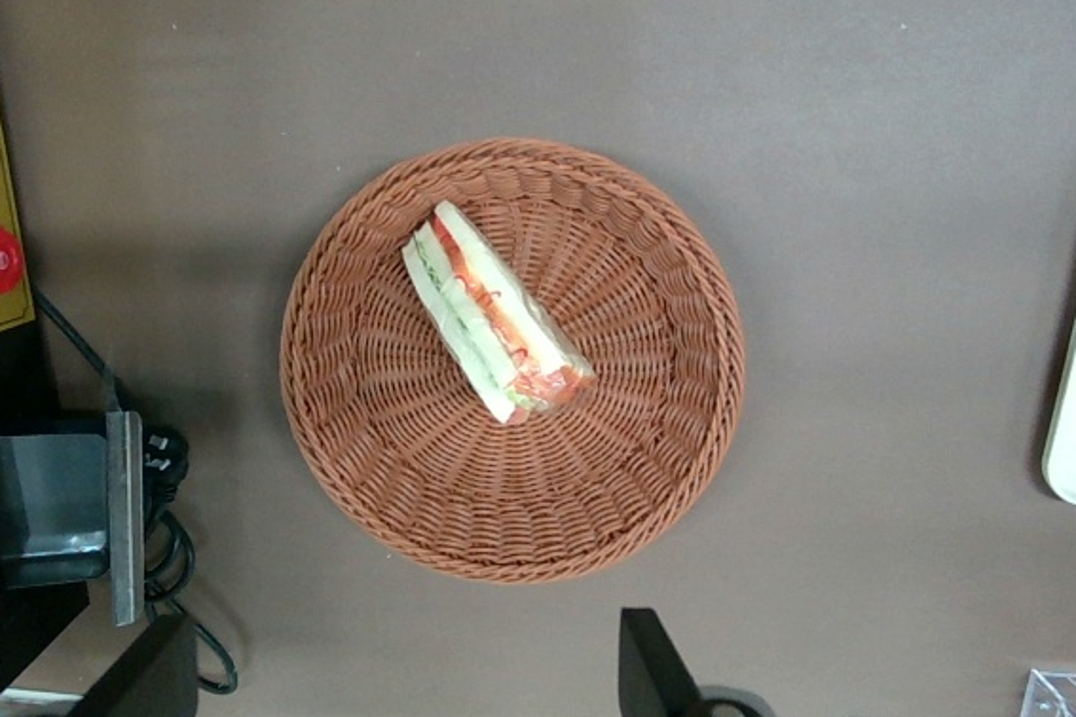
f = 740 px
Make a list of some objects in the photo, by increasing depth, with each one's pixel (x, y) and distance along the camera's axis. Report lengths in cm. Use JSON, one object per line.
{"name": "wrapped sandwich", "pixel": [509, 349], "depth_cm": 39.6}
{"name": "brown wicker basket", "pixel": [389, 427], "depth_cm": 52.2}

